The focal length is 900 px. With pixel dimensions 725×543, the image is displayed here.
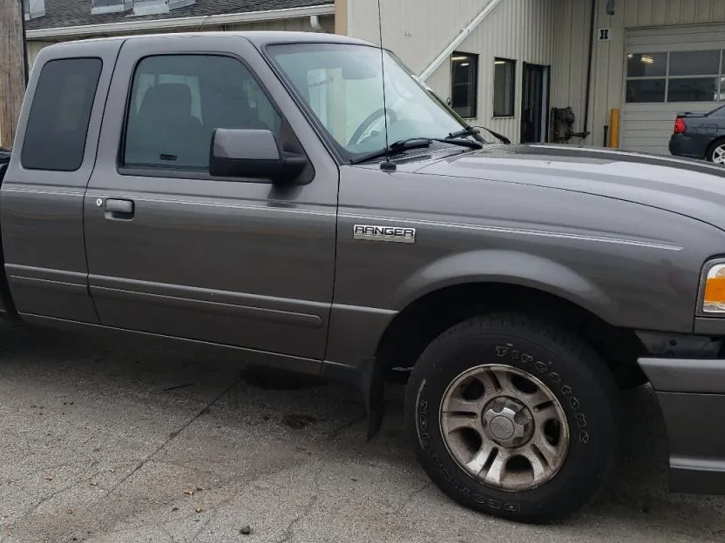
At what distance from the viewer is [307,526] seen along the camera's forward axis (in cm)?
343

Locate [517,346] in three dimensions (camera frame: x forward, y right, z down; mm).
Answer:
(3319, 563, 276)

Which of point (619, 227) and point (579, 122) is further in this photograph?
point (579, 122)

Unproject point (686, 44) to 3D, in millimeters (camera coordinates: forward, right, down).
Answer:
(20090, 7039, -4947)

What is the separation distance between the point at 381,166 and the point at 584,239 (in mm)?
900

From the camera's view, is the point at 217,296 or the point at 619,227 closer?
the point at 619,227

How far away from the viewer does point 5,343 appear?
232 inches

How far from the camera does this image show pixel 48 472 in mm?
3891

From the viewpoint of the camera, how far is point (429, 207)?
3.48 meters

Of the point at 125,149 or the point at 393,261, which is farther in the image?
the point at 125,149

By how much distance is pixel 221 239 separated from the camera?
153 inches

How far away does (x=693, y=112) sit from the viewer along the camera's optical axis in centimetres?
1798

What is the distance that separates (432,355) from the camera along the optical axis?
11.5ft

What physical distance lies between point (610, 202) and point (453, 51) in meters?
12.2

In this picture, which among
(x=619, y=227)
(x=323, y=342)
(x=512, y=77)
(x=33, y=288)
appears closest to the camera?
(x=619, y=227)

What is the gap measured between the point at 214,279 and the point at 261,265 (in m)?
0.27

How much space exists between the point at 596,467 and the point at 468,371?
0.57 metres

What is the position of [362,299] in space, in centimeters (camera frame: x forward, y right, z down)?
(363, 0, 11)

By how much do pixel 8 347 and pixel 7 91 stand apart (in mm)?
4479

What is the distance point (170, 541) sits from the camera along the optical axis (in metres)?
3.29

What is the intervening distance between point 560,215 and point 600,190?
0.19 m

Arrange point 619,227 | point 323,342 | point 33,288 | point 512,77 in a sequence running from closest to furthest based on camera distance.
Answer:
point 619,227 → point 323,342 → point 33,288 → point 512,77

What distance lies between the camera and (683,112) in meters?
19.4
